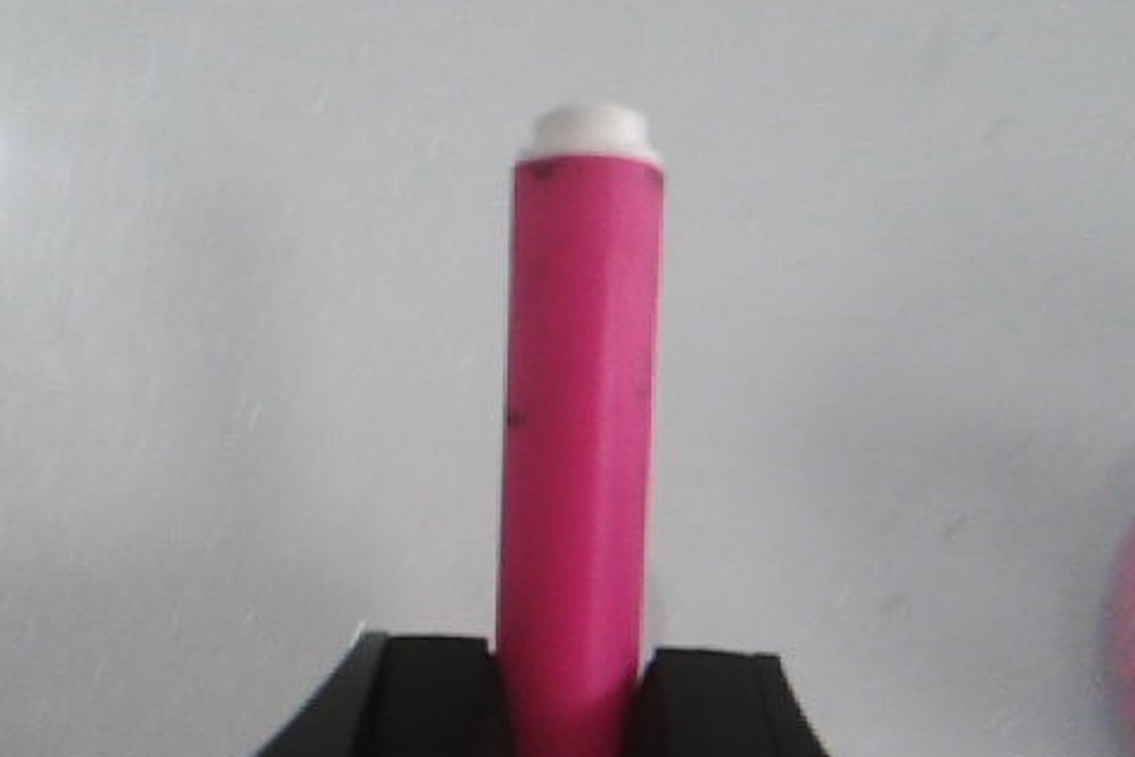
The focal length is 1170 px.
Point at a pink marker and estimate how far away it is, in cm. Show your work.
Location: (585, 178)
Endpoints: (498, 599), (639, 604)
Span in pixels = √((639 - 498)² + (604 - 599)²) = 141 px
Physical span ≈ 1.3 cm
Depth = focal length · physical span / span in pixels = 1170 · 1.3 / 141 = 10.8 cm
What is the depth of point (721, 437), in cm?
19.9
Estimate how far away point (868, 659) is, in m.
0.198
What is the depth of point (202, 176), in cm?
18.5
